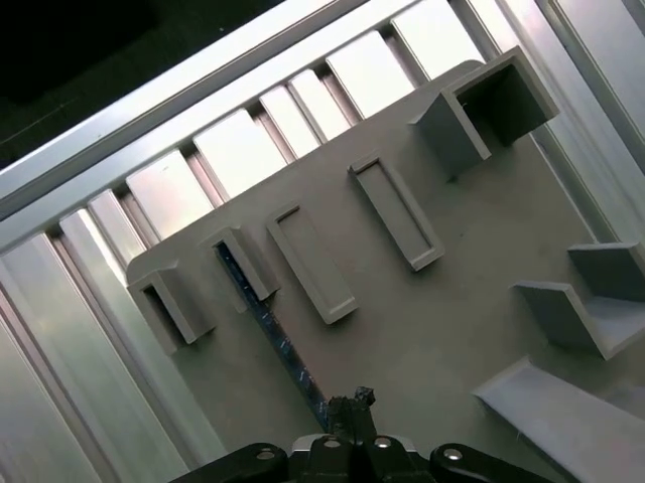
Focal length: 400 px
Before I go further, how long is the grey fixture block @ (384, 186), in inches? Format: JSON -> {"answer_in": 2.2}
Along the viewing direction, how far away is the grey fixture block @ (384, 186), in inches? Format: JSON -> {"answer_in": 7.3}
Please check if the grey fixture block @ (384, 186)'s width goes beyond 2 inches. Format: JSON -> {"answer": false}
